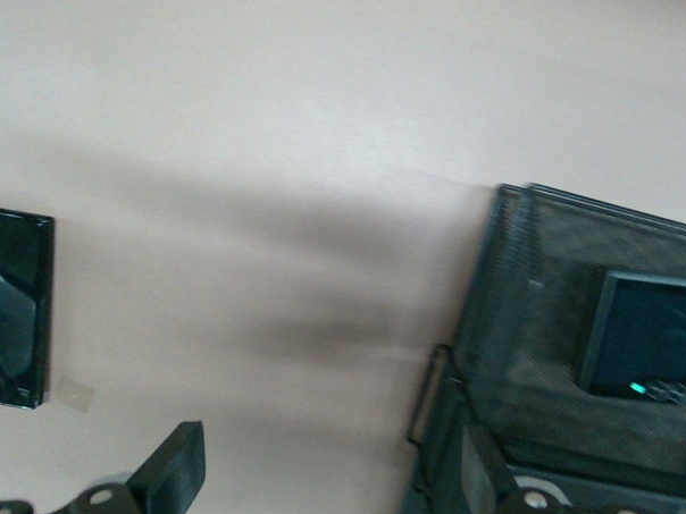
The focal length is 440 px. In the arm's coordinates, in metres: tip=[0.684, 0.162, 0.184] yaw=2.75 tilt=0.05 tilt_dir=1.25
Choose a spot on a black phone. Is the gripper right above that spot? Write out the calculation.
Black phone: pixel (650, 336)
Spot straight below the gripper: (349, 308)
Error right in the image: about 0.191 m
Error up in the image: about -0.001 m
Image right, in the arm's axes = (cos(yaw), sin(yaw)) = (cos(2.75), sin(2.75)) = (-0.924, 0.382)
Image up, in the arm's axes = (-sin(yaw), cos(yaw)) = (-0.382, -0.924)
Move = error right * image right + error up * image up = 0.191 * (-0.924, 0.382) + (-0.001) * (-0.382, -0.924) = (-0.176, 0.074) m
Goal = tip + move = (0.684, 0.162) + (-0.176, 0.074) = (0.508, 0.236) m
Length of the move = sqrt((-0.176)^2 + 0.074^2) = 0.191 m
Lined up (within 0.02 m)? 0.191 >= 0.02, so no
